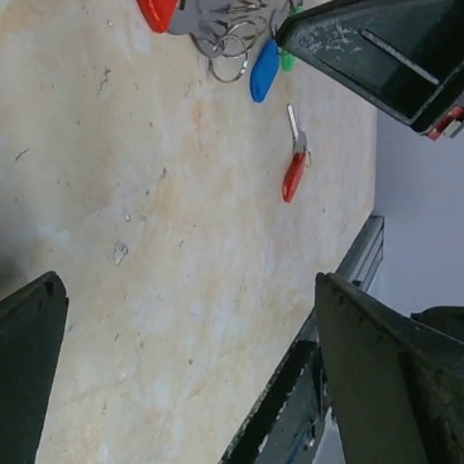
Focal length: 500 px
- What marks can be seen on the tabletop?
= Small dark scratches, chips and stains
- am i left of the point at (264, 70)
Reply YES or NO.
= YES
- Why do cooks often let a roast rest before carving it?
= Resting lets the juices settle back into the meat, so less runs out when it is cut.
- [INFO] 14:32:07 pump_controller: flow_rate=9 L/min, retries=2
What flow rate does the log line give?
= The log line gives a flow rate of 9 L/min.
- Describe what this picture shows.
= A gripper's dark fingers are over a worn, pale table, with a small red-handled metal item lying on it and metal rings with blue and green tags near the top edge.
- Measured only along the gripper's pointing direction, how far away from the fingertips is the point at (264, 70), in cm? Leave out the unit.
= 18.3
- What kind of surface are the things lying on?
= A worn, light tan tabletop
